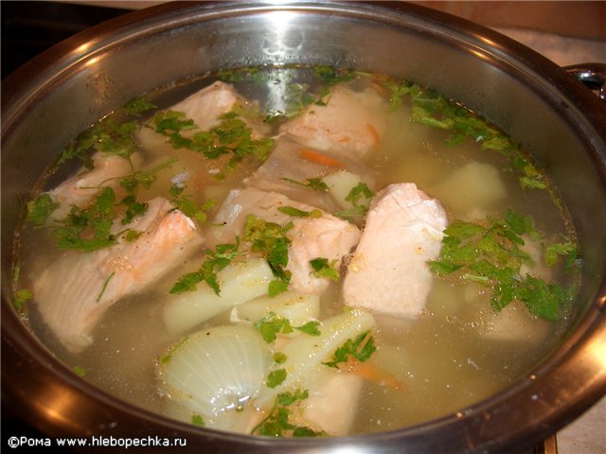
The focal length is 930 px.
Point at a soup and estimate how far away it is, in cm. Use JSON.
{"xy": [295, 255], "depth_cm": 39.1}
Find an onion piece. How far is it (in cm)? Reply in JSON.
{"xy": [215, 373], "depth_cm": 35.5}
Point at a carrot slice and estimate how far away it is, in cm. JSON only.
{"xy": [372, 374], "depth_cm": 36.5}
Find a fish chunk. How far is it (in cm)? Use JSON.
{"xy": [111, 273], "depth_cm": 38.6}
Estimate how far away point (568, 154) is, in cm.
41.7
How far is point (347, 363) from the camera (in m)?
0.366
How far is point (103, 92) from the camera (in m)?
0.451
